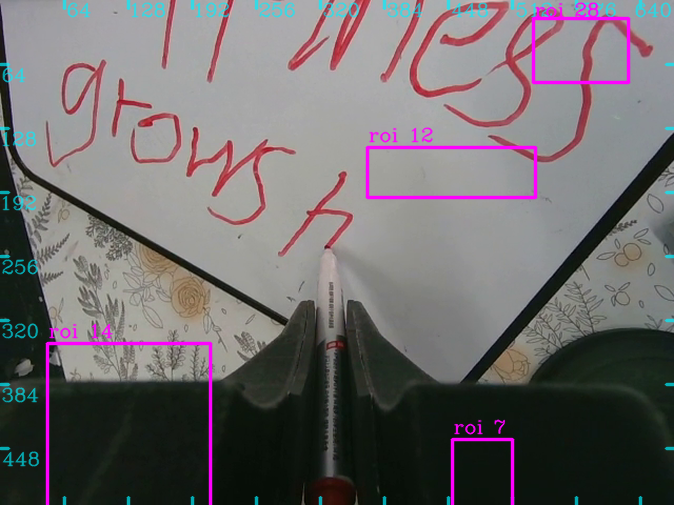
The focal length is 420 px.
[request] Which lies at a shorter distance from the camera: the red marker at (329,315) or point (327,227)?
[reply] the red marker at (329,315)
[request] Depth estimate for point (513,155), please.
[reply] about 15.4 cm
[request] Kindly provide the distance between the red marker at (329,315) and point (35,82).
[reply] about 21.1 cm
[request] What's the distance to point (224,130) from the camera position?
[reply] about 19.1 cm
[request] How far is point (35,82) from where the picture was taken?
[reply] about 21.5 cm
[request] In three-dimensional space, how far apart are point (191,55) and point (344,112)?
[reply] about 7.4 cm
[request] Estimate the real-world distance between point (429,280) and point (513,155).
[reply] about 6.5 cm
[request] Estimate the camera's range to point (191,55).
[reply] about 17.9 cm
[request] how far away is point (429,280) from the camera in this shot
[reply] about 19.0 cm
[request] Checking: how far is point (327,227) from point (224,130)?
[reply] about 6.5 cm
